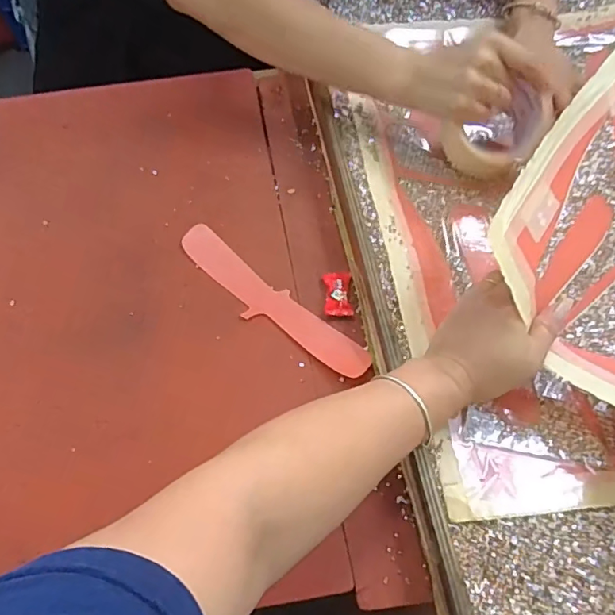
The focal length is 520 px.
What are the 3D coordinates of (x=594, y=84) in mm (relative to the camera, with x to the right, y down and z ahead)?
(225, -174, 436)

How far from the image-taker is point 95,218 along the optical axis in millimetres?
550

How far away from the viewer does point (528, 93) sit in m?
0.540

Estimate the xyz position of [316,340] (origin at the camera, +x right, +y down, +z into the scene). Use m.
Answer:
(0.008, 0.031, 0.481)

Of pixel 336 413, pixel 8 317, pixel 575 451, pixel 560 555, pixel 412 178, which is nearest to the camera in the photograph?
pixel 336 413

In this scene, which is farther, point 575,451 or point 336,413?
point 575,451

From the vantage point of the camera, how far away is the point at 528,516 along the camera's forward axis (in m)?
0.393

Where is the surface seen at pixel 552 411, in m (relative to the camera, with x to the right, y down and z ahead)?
(0.207, 0.089, 0.442)

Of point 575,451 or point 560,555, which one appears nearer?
point 560,555

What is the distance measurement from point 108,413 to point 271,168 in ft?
1.036

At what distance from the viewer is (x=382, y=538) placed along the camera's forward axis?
15.68 inches

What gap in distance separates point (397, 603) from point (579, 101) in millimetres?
411

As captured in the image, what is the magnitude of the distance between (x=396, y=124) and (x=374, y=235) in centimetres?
16.8

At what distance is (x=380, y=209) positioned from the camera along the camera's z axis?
530 mm

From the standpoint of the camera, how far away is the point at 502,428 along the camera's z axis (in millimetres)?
432

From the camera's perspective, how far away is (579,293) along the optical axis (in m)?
0.440

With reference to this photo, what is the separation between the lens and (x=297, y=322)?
0.488m

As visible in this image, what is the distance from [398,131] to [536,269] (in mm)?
270

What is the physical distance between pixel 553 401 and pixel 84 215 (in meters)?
0.492

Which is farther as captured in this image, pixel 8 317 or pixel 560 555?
pixel 8 317

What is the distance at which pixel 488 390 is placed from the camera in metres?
0.390

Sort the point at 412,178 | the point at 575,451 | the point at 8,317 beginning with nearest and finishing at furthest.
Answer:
the point at 575,451 < the point at 8,317 < the point at 412,178

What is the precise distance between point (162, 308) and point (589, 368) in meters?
0.374
